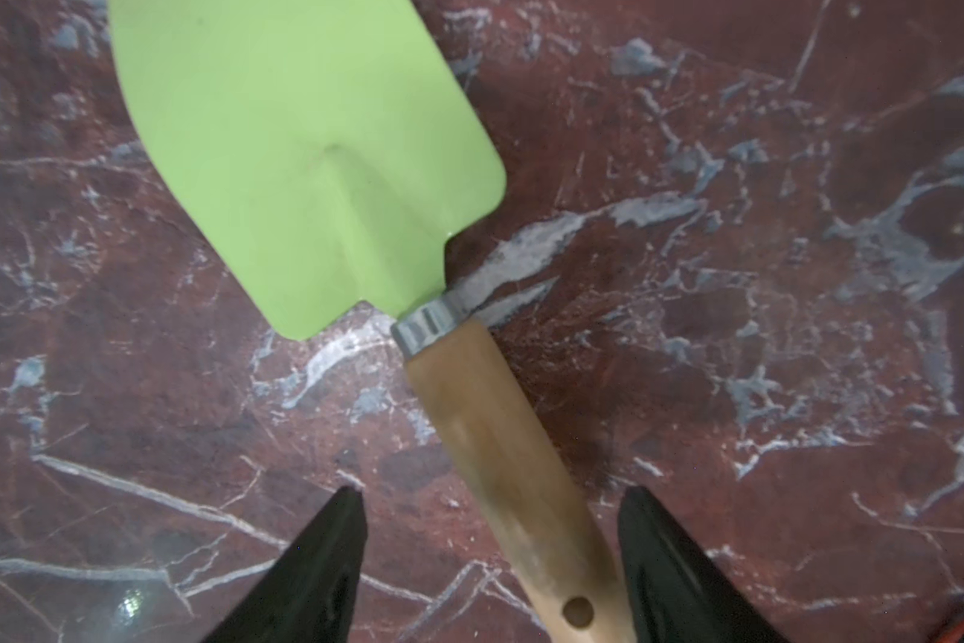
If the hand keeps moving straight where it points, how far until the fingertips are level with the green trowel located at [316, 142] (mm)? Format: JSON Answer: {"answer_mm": 39}
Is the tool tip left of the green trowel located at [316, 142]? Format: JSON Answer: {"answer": false}
